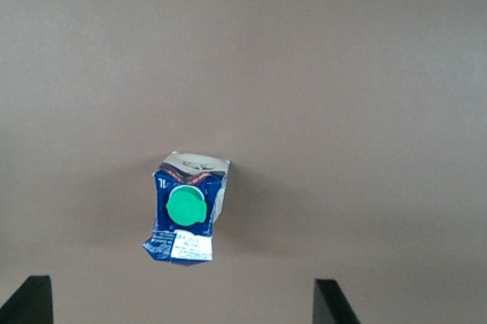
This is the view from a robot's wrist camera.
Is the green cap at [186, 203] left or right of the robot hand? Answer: Looks like left.
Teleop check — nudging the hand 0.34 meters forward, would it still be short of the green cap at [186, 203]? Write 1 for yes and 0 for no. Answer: 0
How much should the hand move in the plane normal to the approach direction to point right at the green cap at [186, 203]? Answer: You'd move 0.013 meters to the left and 0.031 meters down.
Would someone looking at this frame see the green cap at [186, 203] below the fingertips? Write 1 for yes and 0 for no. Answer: 0.
